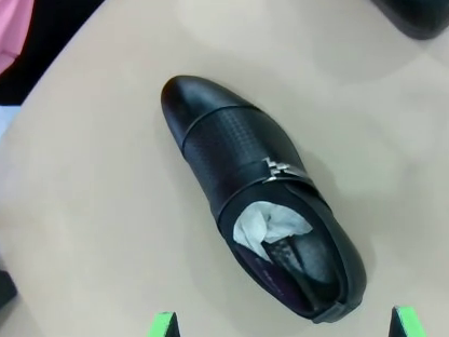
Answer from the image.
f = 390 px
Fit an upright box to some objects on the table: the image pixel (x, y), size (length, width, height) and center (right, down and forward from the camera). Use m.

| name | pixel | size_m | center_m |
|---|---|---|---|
| black leather shoe | [263, 201] | [0.258, 0.080, 0.095] | [0.026, 0.008, 0.334] |

